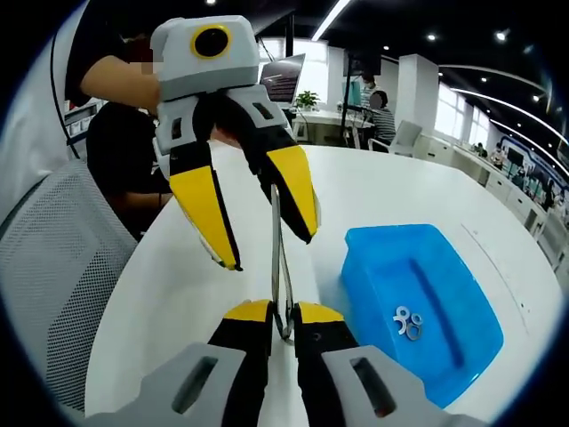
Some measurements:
Operator: Estimate the distance between the camera and the surface at x=332, y=167.
[A] 2065 millimeters [B] 438 millimeters [C] 951 millimeters [D] 201 millimeters
Robot: [B] 438 millimeters
Operator: Estimate the distance between the camera and the surface at x=410, y=203.
[A] 170 millimeters [B] 93 millimeters [C] 50 millimeters [D] 313 millimeters
Robot: [D] 313 millimeters
Operator: Estimate the distance between the camera and the surface at x=260, y=305.
[A] 98 millimeters [B] 159 millimeters [C] 61 millimeters
Robot: [A] 98 millimeters
Operator: Estimate the distance between the camera and the surface at x=293, y=275.
[A] 182 millimeters [B] 98 millimeters [C] 53 millimeters
Robot: [A] 182 millimeters
